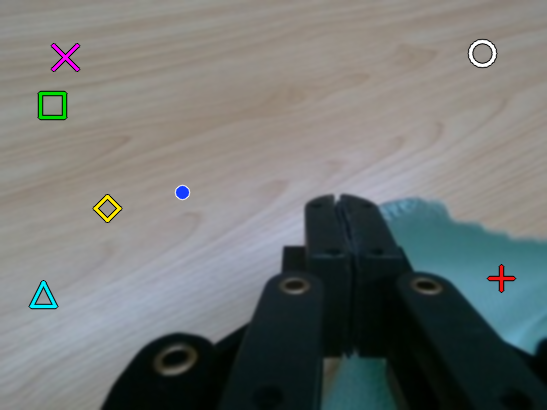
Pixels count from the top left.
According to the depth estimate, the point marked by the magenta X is 10 in from the camera.
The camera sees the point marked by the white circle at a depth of 11 in.
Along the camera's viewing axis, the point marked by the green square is 9 in out.
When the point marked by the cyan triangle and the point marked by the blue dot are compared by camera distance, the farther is the point marked by the blue dot.
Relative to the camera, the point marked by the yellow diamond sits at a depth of 8 in.
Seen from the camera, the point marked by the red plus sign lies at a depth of 7 in.
